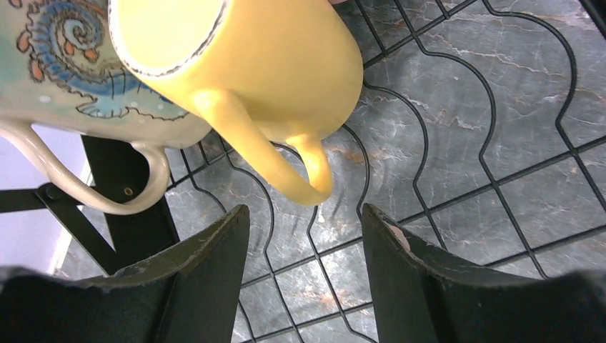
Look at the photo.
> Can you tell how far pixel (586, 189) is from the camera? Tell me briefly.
The camera is separated from pixel (586, 189) by 15.9 cm.
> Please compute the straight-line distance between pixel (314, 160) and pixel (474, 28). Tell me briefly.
The segment joining pixel (314, 160) and pixel (474, 28) has a length of 12.4 cm.
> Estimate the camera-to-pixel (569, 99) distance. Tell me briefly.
The distance between the lens and pixel (569, 99) is 16.1 cm.
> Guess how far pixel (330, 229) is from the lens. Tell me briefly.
Pixel (330, 229) sits 21.4 cm from the camera.
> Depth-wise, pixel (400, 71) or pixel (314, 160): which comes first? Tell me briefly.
Of pixel (400, 71) and pixel (314, 160), the lower depth value goes to pixel (314, 160).
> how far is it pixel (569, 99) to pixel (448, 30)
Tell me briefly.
distance from pixel (569, 99) to pixel (448, 30) is roughly 7.4 cm
